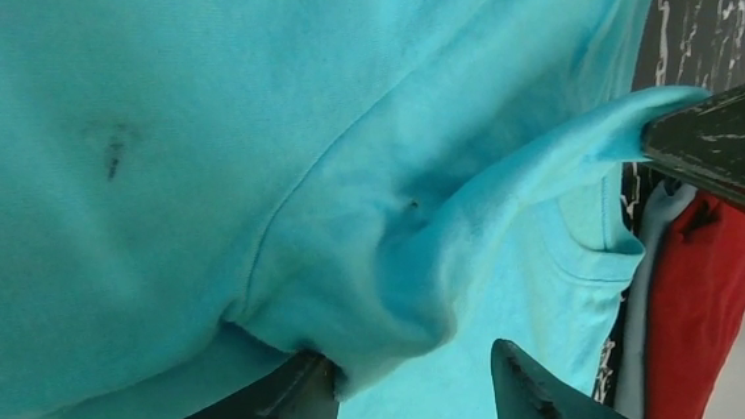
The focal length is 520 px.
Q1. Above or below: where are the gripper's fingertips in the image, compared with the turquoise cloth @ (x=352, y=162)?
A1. Below

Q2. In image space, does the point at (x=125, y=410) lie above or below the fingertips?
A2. Below

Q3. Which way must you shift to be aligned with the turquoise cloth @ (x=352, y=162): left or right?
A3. Left

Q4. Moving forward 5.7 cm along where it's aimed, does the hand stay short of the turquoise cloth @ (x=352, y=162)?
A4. No

